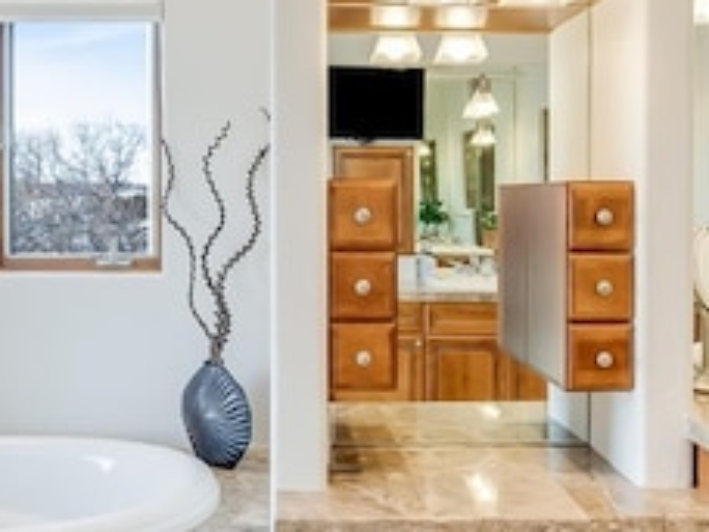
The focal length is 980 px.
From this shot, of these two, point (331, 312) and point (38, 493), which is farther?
point (38, 493)

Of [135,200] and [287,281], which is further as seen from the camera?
[135,200]

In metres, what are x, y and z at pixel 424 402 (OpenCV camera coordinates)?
(0.18, 0.35, 2.62)

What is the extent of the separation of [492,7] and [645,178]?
583 mm

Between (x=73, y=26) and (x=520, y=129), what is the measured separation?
178 cm

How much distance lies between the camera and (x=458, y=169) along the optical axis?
2.46 metres

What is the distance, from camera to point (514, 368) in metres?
2.60

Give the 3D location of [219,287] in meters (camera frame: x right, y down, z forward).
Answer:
(-0.47, 0.07, 3.34)

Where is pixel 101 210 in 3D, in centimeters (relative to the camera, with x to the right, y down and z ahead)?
(-91, -21, 348)

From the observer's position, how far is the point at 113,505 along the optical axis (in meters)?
3.12

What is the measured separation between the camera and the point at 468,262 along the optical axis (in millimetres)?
2541

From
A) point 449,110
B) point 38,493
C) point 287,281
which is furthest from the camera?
point 38,493

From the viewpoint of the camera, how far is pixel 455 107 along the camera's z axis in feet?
8.03

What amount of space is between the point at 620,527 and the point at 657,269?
53 centimetres

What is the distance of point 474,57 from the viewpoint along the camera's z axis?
2463mm

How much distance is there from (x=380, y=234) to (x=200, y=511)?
42.6 inches

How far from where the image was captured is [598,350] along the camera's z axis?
210cm

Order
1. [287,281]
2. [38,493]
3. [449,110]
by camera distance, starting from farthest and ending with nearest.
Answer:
[38,493] → [449,110] → [287,281]

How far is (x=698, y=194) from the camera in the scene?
2.49 metres

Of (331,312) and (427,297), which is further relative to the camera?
(427,297)

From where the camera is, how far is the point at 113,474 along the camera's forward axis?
3.14 meters

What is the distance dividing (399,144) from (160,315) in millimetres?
1375

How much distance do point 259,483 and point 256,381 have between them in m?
0.44
